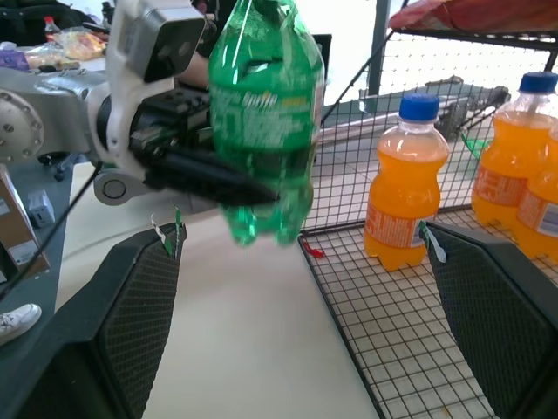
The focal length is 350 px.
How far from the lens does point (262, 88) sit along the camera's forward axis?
164mm

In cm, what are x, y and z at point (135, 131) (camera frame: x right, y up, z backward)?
(-8.3, 4.5, -20.2)

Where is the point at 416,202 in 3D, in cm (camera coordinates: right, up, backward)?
(11.7, 0.4, -28.7)

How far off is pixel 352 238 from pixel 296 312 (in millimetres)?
119

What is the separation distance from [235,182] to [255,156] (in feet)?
0.060

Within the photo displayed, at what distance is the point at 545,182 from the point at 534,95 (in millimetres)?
87

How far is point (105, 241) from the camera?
1.283 feet

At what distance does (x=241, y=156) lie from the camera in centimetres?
18.4

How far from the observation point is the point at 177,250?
94 millimetres

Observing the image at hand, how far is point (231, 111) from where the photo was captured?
172 mm

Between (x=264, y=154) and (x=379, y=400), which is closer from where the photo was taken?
(x=264, y=154)

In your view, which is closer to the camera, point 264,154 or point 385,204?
point 264,154

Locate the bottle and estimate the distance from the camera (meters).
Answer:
[261,131], 0.174 meters

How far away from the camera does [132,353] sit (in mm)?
64

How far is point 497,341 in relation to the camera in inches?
2.64

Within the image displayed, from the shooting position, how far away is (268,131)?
6.82 inches

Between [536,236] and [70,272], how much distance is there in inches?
18.03

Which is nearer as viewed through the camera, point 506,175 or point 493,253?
point 493,253
